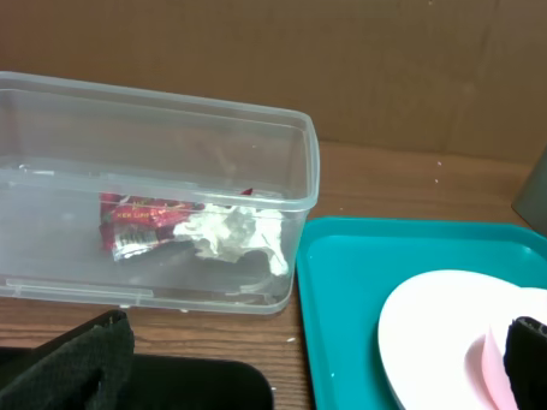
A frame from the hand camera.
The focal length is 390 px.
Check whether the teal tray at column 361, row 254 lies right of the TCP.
Yes

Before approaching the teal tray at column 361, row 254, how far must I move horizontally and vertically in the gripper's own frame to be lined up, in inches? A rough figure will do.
Right: 2 inches, down: 6 inches

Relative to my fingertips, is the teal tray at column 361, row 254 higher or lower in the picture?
Higher

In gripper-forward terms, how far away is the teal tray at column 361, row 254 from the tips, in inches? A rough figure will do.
10 inches

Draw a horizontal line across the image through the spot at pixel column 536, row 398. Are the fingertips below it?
No

